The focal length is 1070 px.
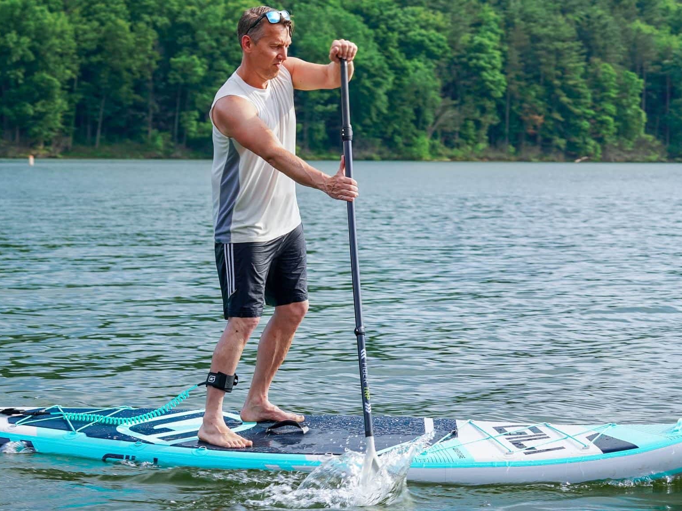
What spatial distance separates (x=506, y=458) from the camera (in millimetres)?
7005

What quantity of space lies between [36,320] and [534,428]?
7.95 metres

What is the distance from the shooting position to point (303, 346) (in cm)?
1209

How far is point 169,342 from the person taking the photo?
12225 mm

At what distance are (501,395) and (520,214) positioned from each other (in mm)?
26552

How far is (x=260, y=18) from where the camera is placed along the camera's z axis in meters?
6.87

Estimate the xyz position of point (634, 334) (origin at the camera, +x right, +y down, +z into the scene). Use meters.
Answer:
(3.50, 0.95, 12.74)

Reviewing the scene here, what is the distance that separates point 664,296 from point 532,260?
548 centimetres

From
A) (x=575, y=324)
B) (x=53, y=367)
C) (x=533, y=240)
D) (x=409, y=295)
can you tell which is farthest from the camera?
(x=533, y=240)

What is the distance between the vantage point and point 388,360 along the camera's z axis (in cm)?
1124

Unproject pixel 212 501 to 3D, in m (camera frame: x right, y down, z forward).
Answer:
(-0.82, 1.58, 6.90)

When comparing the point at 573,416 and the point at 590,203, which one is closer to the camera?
the point at 573,416

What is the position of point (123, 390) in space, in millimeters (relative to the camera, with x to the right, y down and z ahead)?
(-1983, 1234, 9835)

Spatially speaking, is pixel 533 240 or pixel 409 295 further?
pixel 533 240

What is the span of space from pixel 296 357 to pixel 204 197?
33.0 meters

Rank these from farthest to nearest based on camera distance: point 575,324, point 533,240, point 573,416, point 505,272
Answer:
point 533,240 > point 505,272 > point 575,324 > point 573,416

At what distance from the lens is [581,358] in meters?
11.3

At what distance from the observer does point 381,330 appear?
13.1 meters

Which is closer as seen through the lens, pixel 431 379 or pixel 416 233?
pixel 431 379

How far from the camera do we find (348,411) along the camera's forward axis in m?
9.11

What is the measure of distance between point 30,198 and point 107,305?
26.2 meters

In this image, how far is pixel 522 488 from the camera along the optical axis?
6980mm

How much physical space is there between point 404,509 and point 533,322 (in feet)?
23.8
